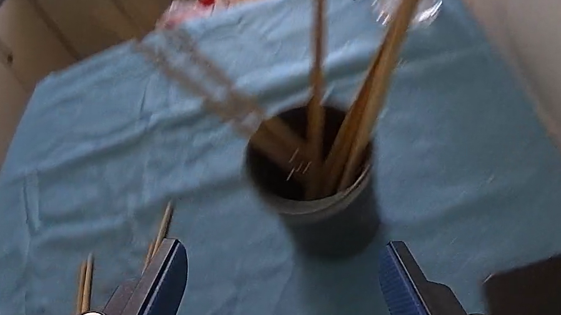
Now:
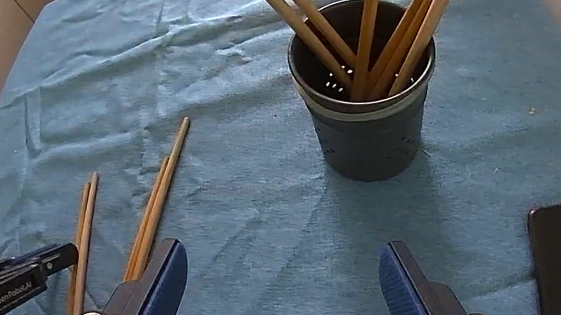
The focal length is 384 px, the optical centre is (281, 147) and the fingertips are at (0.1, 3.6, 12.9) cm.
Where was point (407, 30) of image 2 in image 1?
[349, 131]
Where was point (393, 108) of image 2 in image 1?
[341, 203]
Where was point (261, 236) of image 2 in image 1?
[238, 311]
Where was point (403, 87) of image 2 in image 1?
[350, 183]
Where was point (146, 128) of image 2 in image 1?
[134, 212]
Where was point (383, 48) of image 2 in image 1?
[331, 146]
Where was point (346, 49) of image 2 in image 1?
[299, 146]
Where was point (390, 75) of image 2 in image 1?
[338, 170]
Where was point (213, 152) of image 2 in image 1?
[194, 235]
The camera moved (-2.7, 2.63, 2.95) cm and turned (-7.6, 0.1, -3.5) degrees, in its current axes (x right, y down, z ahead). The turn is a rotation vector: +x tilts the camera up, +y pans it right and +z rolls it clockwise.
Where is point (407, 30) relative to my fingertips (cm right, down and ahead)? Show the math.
Match in image 1: (349, 131)
Lens distortion: too large to triangulate
Depth: about 20.0 cm
Right of the camera: about 7.1 cm
Down from the camera: about -6.6 cm
From the fingertips = (right, down, depth) - fingertips = (7.1, -6.6, 20.0) - (0.1, 3.6, 12.9) = (7.0, -10.2, 7.1) cm
If I closed now, would that point be between the fingertips? no
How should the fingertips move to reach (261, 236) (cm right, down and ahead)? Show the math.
Match in image 1: (238, 311)
Lens distortion: too large to triangulate
Depth: about 26.5 cm
Right of the camera = (x - centre x) * depth / focal length = (261 - 281) * 26.5 / 384 = -1.4 cm
Down from the camera = (y - centre y) * depth / focal length = (236 - 147) * 26.5 / 384 = 6.1 cm
From the fingertips = (right, down, depth) - fingertips = (-1.4, 6.1, 26.5) - (0.1, 3.6, 12.9) = (-1.5, 2.5, 13.6) cm
If I closed now, would that point be between the fingertips? no
